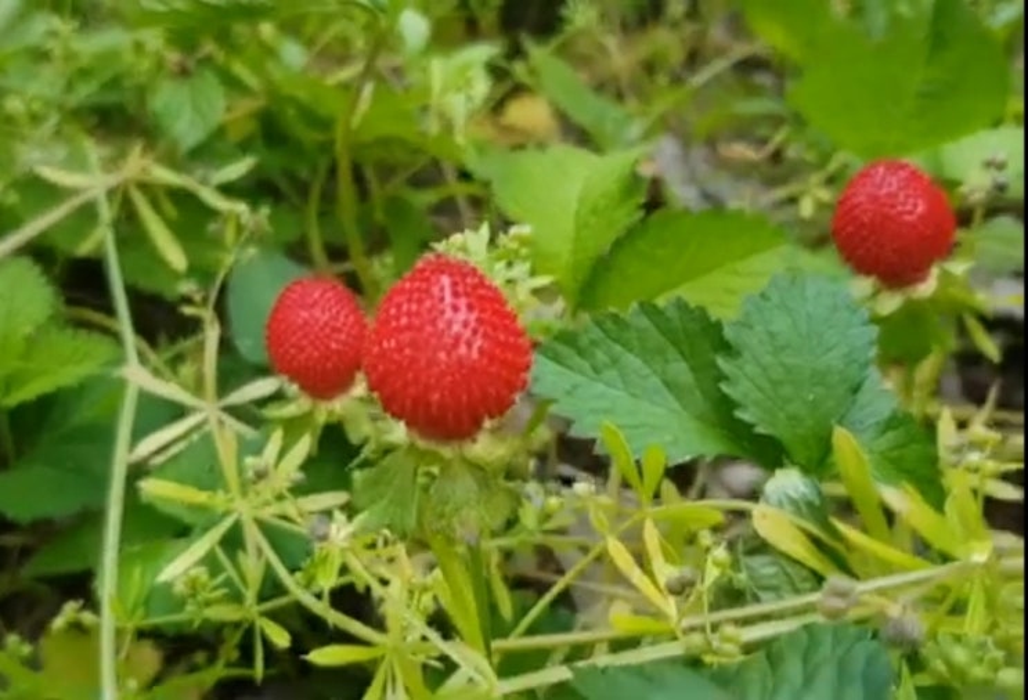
<question>Camera distance of the leaf stem @ (346, 168) (mm)?</question>
<answer>249 mm</answer>
<question>Work out how far the ripe red strawberry @ (446, 350) is from the broad green leaf @ (646, 381). In mm, please.</question>
<answer>30 mm</answer>
<question>For the ripe red strawberry @ (446, 350) and pixel (916, 69), which is farther from the camera?</question>
<answer>pixel (916, 69)</answer>
<question>What depth does the camera see the broad green leaf @ (646, 381) at (mm)?</question>
<answer>209 mm</answer>
